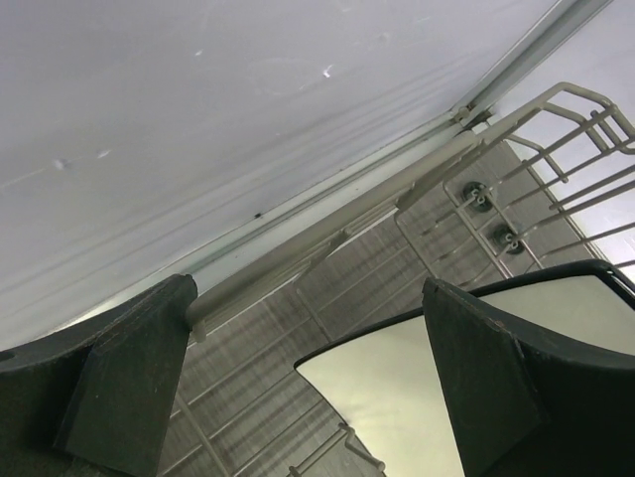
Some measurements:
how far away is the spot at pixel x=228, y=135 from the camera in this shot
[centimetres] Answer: 20.1 cm
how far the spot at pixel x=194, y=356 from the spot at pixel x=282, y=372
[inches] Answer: 2.7 in
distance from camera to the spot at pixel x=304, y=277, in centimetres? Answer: 33.9 cm
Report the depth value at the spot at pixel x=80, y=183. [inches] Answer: 6.4 in
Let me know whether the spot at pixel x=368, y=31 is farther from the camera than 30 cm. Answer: nope
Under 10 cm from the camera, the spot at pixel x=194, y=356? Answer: nope
